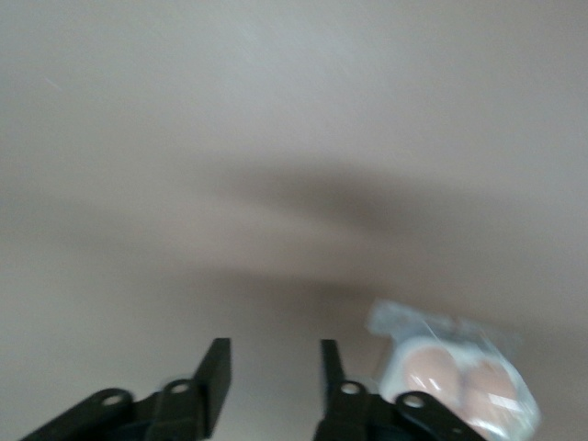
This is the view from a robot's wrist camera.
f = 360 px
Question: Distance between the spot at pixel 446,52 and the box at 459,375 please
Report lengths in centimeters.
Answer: The distance is about 24.2 cm.

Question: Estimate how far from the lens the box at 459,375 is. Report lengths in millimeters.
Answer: It's roughly 278 mm from the lens.

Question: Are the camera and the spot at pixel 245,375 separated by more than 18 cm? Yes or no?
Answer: yes

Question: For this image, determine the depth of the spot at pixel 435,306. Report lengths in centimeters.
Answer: Looks like 30.2 cm.

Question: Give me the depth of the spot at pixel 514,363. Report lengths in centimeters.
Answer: It's roughly 31.5 cm from the lens.

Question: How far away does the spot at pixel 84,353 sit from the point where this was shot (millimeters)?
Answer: Looks like 336 mm.

